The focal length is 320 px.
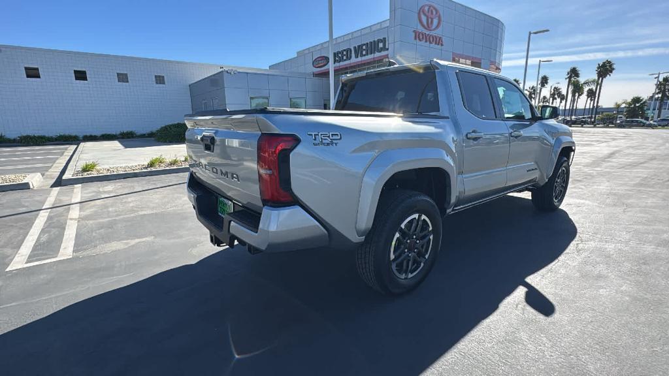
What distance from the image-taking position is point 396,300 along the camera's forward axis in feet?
8.84

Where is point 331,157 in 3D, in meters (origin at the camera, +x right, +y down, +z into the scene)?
(-0.02, -0.20, 2.10)

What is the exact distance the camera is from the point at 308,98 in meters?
21.4

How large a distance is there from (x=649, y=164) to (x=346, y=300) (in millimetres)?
12292

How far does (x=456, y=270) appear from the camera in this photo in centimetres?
319

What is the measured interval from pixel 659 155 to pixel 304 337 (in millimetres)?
16167

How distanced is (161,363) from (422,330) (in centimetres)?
174

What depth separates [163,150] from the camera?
1355cm

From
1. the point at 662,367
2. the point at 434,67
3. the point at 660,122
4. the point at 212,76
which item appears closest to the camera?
the point at 662,367

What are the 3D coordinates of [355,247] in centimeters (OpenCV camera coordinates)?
(15, 44, 239)

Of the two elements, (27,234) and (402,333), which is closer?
(402,333)

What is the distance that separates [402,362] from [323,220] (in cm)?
101

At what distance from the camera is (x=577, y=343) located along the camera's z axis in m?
2.14

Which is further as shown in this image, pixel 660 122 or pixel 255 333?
pixel 660 122

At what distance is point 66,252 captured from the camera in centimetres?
370

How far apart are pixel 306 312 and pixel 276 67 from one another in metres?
39.1

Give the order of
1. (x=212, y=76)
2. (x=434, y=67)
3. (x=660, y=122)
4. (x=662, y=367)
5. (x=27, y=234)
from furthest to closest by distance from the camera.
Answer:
(x=660, y=122), (x=212, y=76), (x=27, y=234), (x=434, y=67), (x=662, y=367)

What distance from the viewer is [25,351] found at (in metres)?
2.13

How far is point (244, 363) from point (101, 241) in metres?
3.09

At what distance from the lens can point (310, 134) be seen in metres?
2.03

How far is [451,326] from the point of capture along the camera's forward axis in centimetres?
234

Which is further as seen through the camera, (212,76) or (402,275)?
(212,76)

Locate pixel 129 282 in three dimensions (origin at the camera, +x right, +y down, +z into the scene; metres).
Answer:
(-1.92, 0.89, 3.02)
